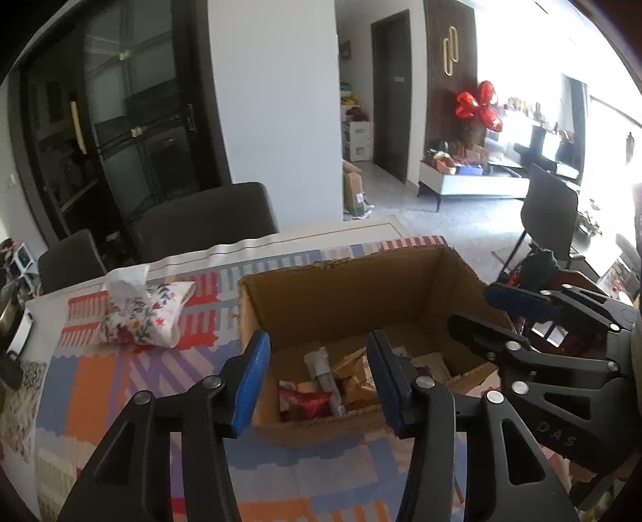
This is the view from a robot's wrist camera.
Q: Roughly how far is the point at (x=332, y=144) from the point at (x=160, y=90) in the actual scene in m? Leave out the unit.
A: 1.00
Q: Roughly how far is the point at (x=485, y=280) from the point at (x=460, y=123) in the actual scene in m? Leave out the unit.
A: 1.66
Q: Roughly how far is the point at (x=137, y=164) from the point at (x=361, y=128) in the actual scene in m? Leave out the unit.
A: 2.88
